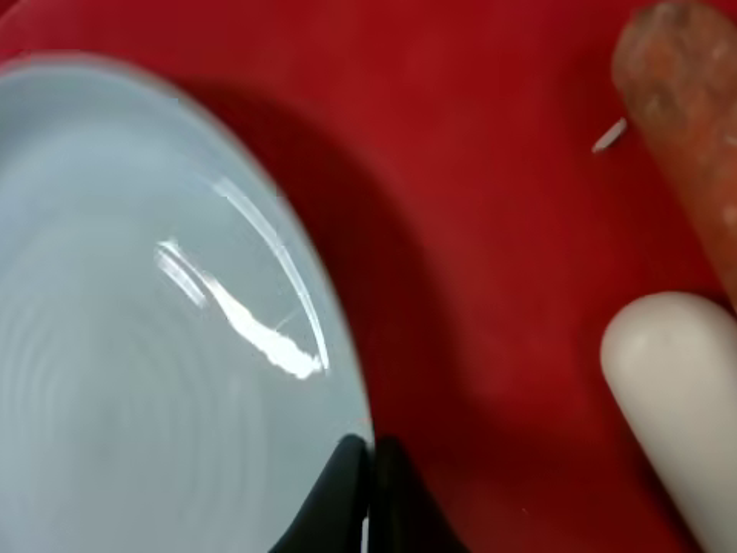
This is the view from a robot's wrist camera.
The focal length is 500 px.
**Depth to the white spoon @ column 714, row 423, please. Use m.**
0.077

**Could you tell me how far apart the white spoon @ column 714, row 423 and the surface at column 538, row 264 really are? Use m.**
0.038

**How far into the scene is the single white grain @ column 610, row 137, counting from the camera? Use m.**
0.090

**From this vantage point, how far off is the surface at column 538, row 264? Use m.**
0.096

